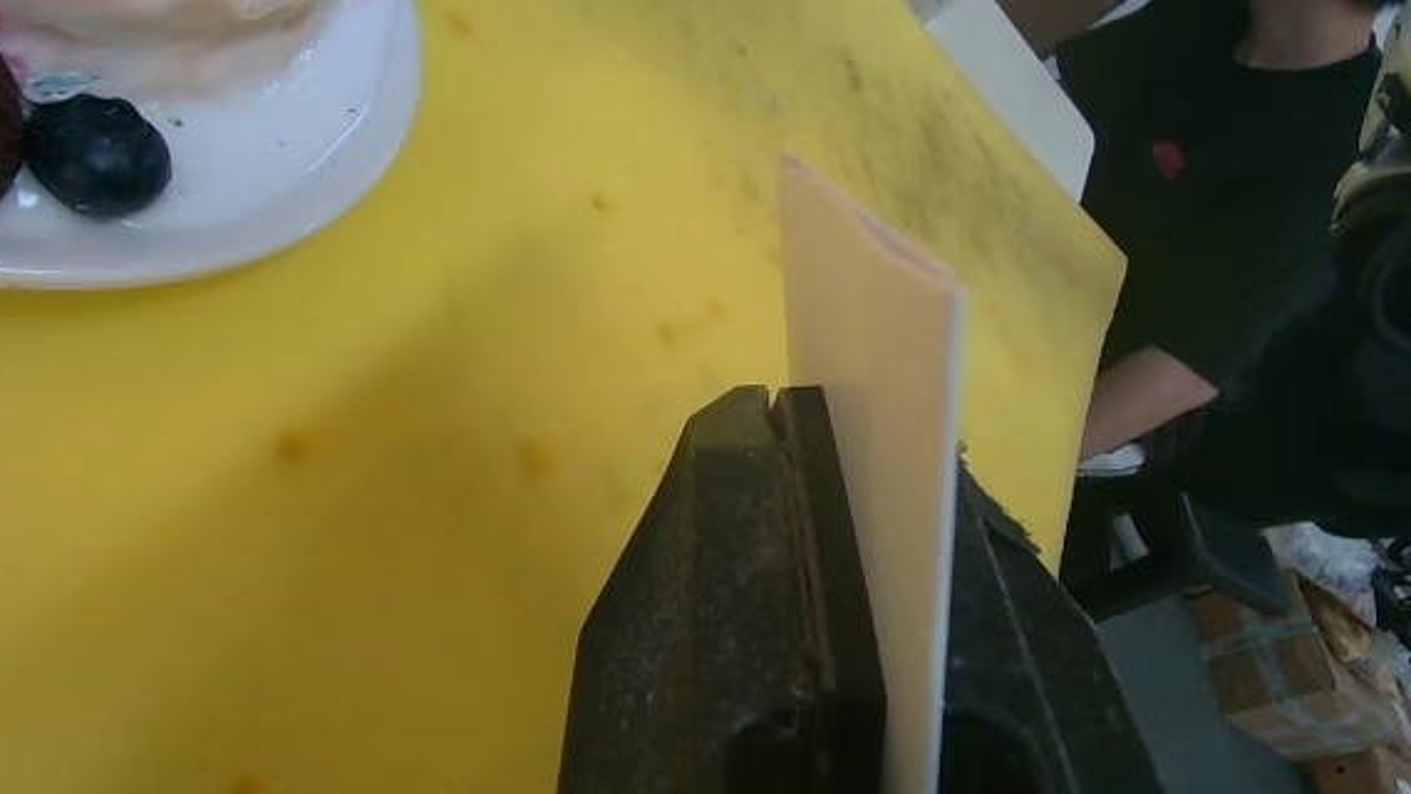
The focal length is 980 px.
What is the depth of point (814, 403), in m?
0.08
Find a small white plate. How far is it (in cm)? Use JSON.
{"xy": [278, 157], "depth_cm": 11.6}
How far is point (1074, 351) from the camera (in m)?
0.31
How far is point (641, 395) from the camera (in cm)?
14.9
